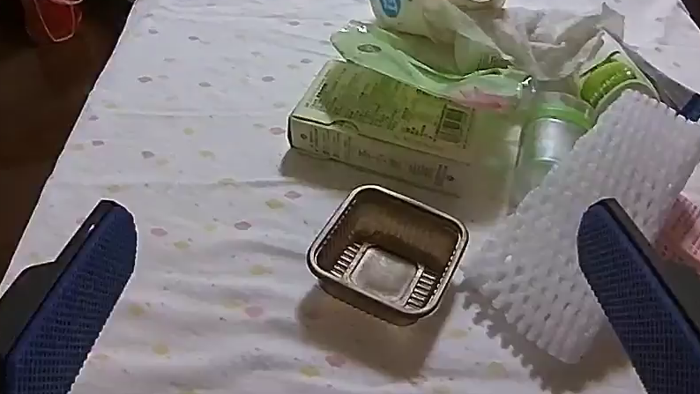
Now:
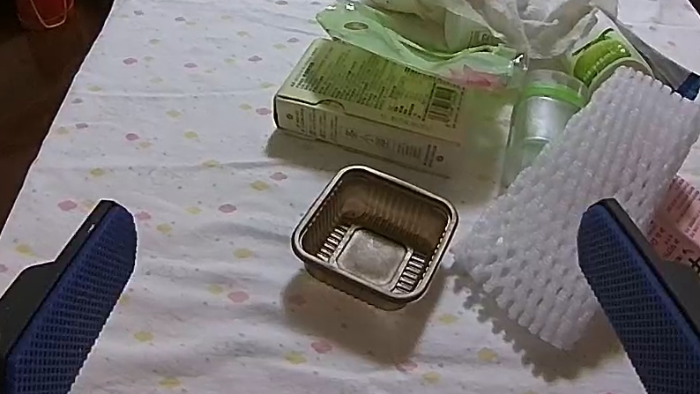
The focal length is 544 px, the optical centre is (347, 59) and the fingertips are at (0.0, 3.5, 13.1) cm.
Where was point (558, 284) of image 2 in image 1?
[566, 300]
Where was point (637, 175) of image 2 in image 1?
[642, 195]
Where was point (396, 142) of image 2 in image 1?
[407, 162]
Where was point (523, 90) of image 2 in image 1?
[531, 111]
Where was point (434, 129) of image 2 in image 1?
[444, 149]
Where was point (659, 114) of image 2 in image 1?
[664, 135]
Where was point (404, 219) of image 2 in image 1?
[415, 238]
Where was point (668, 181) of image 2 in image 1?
[672, 200]
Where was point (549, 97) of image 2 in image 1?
[557, 119]
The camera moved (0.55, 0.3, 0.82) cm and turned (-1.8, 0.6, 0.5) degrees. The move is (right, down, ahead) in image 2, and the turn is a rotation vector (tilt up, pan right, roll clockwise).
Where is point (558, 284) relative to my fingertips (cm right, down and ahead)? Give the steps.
Same point in image 1: (566, 300)
Lens distortion: too large to triangulate
Depth by eye ≈ 23.8 cm
Right of the camera ≈ 10.5 cm
Down from the camera ≈ 11.2 cm
From the fingertips = (right, down, depth) - fingertips = (10.5, 11.2, 23.8) - (0.0, 3.5, 13.1) = (10.5, 7.7, 10.7) cm
Would the fingertips close on that exact spot? no
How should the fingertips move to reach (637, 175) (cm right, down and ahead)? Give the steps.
Same point in image 1: (642, 195)
Lens distortion: too large to triangulate
Depth by eye ≈ 24.3 cm
Right of the camera ≈ 14.7 cm
Down from the camera ≈ 5.9 cm
From the fingertips = (right, down, depth) - fingertips = (14.7, 5.9, 24.3) - (0.0, 3.5, 13.1) = (14.7, 2.4, 11.2) cm
Would the fingertips close on that exact spot? no
